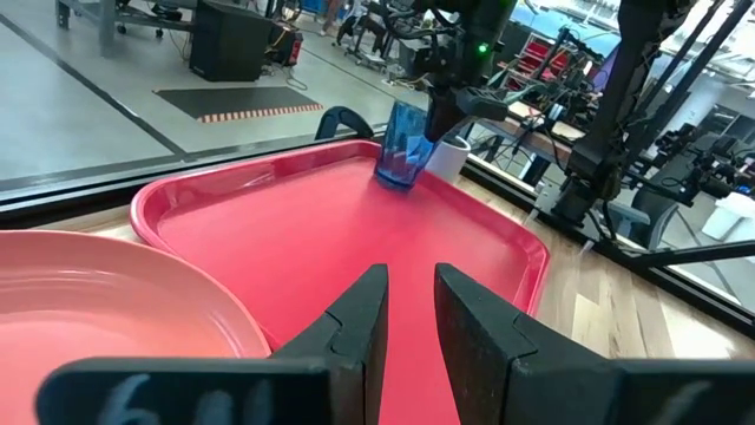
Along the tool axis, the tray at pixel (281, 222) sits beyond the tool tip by 11.1 inches.
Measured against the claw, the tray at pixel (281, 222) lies left.
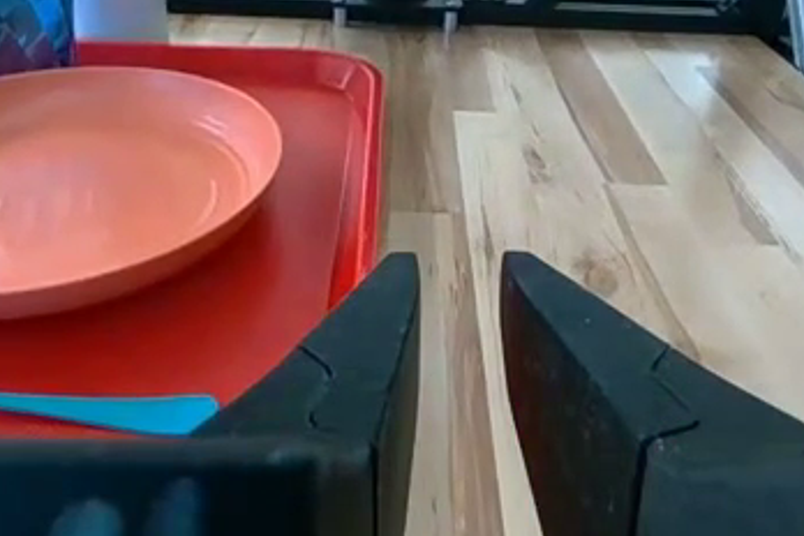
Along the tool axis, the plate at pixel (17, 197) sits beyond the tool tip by 11.7 inches.
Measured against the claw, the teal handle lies left.
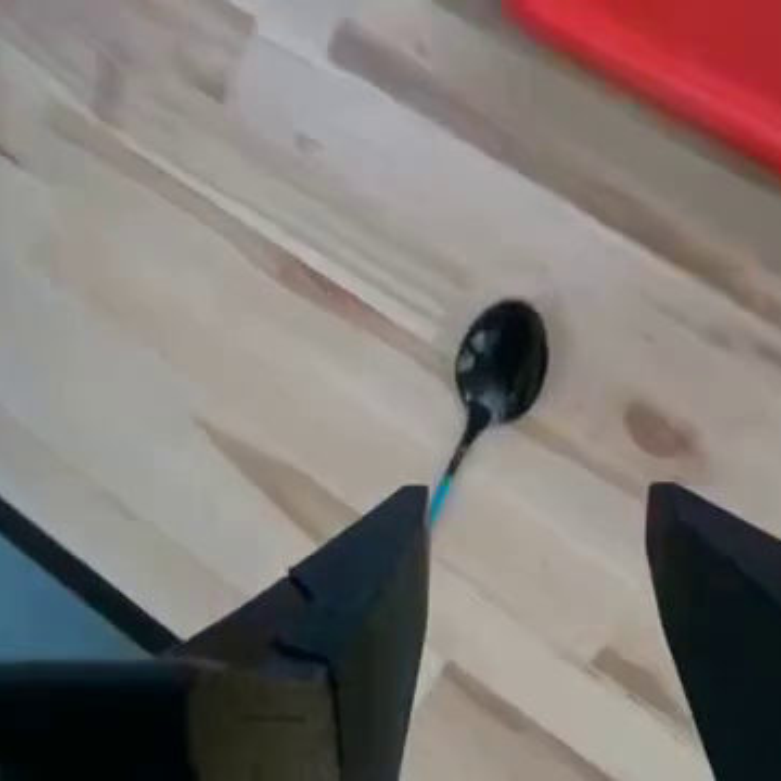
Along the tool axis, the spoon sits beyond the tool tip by 7.8 inches.
